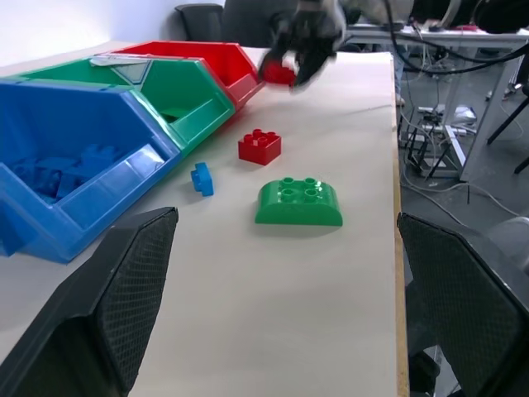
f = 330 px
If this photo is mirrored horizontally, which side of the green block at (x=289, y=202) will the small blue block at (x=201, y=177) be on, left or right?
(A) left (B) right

(B) right

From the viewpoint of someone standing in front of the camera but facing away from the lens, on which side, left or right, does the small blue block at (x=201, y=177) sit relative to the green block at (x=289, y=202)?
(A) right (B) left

(B) left

